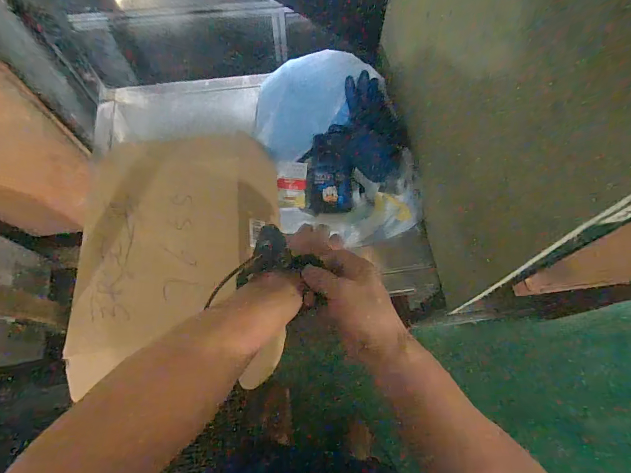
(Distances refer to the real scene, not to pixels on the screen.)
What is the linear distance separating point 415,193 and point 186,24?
25.04 inches

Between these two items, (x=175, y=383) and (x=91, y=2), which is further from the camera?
(x=91, y=2)

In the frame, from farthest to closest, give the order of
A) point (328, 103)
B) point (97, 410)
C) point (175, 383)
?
1. point (328, 103)
2. point (175, 383)
3. point (97, 410)

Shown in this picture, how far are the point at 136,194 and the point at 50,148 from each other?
547mm

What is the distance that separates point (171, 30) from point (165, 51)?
5.0 cm

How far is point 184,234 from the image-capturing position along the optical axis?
58.6cm

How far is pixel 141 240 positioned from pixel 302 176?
306mm

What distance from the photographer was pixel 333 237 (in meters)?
0.516

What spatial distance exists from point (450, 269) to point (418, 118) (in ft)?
0.970

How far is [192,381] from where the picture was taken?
1.062 ft

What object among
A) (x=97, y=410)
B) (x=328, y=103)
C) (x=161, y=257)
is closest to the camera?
(x=97, y=410)

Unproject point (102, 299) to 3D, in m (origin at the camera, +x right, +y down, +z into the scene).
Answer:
(-0.326, 0.096, 0.545)

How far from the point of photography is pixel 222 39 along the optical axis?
0.837 meters

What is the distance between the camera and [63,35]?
729 mm

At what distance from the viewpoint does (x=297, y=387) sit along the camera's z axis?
36.7 centimetres

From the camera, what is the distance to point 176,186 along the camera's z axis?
0.624 m

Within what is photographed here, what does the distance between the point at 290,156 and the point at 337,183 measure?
0.342 ft

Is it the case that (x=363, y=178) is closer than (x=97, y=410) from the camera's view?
No

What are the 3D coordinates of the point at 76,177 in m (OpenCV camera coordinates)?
(-0.680, -0.169, 1.013)

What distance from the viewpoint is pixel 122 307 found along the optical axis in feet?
1.779

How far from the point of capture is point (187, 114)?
0.814 m

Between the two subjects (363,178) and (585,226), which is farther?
(363,178)

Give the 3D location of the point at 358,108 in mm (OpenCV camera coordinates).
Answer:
(86, -256, 710)
